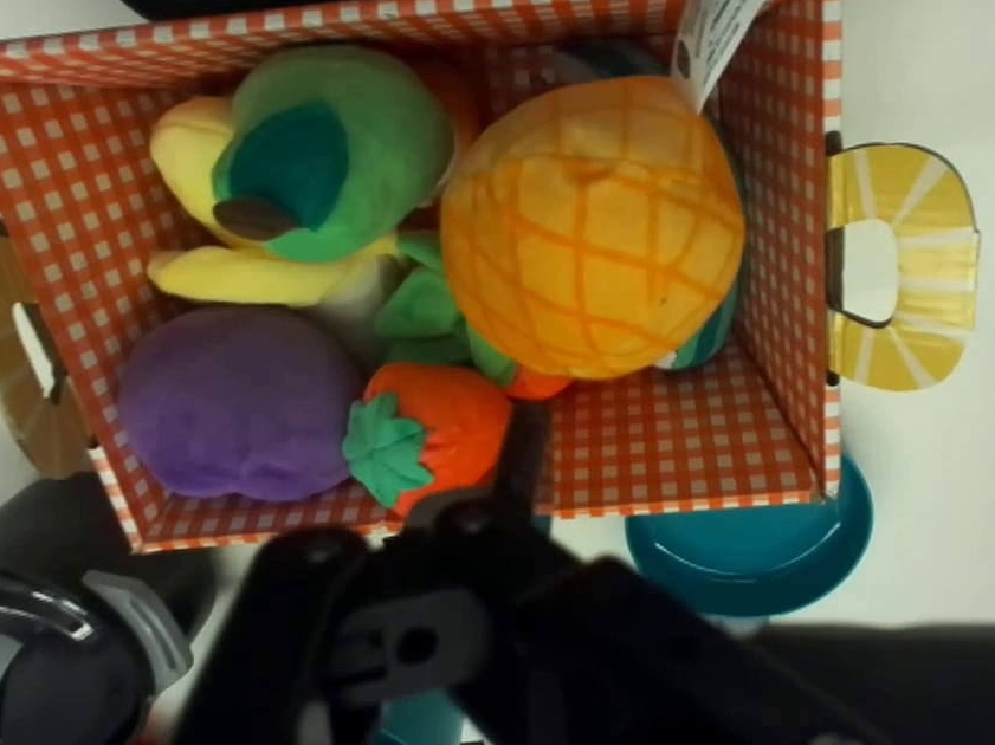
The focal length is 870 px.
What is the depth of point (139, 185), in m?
0.319
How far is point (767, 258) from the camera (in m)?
0.322
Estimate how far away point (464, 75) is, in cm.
32.6
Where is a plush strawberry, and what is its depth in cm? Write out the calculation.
Position in the image: (428, 418)
Opposite edges: (378, 500), (469, 370)
Size in pixels = √((469 − 378)² + (500 − 370)²) = 159 px
Real size ≈ 5.4 cm
Distance = focal length × real size / size in pixels = 870 × 5.4 / 159 = 29.5 cm
